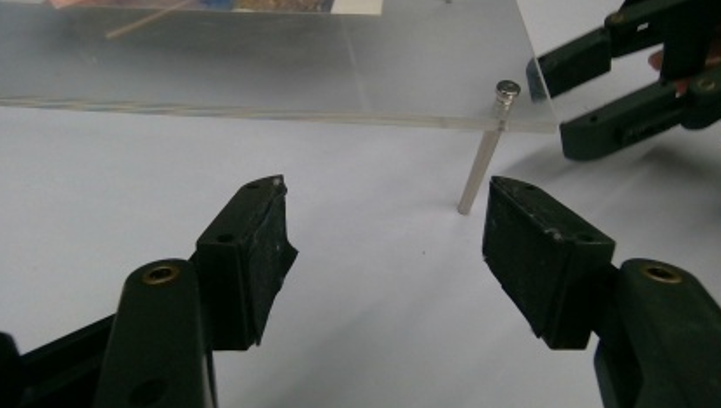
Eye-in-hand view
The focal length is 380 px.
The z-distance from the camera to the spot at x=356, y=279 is 0.15 m.
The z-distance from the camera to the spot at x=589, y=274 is 0.07 m.
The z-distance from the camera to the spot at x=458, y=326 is 0.15 m.
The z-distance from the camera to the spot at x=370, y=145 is 0.20 m.
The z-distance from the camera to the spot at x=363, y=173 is 0.19 m.
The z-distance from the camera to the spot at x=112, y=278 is 0.14 m.
